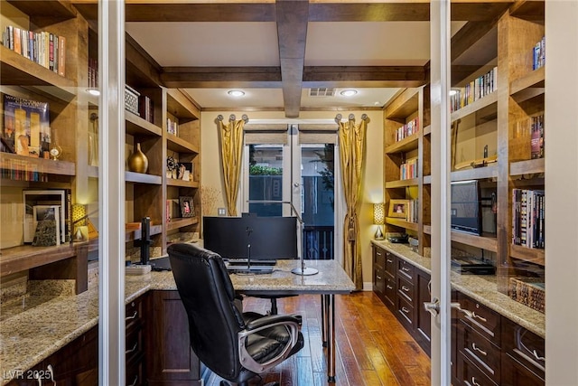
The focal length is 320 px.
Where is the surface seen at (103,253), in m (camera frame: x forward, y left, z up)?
(1.37, 0.79, -0.26)

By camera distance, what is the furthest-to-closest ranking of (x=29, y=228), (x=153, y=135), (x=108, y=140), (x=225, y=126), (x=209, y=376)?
(x=225, y=126) > (x=153, y=135) > (x=209, y=376) > (x=29, y=228) > (x=108, y=140)

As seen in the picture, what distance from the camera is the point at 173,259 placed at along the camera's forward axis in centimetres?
192

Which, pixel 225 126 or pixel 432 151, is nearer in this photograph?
pixel 432 151

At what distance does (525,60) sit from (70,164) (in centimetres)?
253

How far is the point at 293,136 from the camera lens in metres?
5.01

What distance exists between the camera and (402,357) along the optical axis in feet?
9.42

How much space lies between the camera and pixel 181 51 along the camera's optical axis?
9.73 feet

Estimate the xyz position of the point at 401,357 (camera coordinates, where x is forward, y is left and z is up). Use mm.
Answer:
(2873, -1003, -1467)

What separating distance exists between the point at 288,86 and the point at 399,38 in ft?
4.06

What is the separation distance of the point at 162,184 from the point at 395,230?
3.26 meters

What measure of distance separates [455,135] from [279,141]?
3677 mm

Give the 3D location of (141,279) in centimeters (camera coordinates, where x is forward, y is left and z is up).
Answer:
(244, 112, -66)

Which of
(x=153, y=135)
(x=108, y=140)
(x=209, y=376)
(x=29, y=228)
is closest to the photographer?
(x=108, y=140)

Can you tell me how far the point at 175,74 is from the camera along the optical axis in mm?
3373

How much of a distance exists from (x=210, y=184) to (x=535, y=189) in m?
4.21

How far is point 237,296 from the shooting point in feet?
7.32

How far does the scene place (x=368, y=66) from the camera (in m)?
3.31

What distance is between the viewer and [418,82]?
3385 mm

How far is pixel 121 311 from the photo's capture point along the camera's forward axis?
1440mm

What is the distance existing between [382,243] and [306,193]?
1401mm
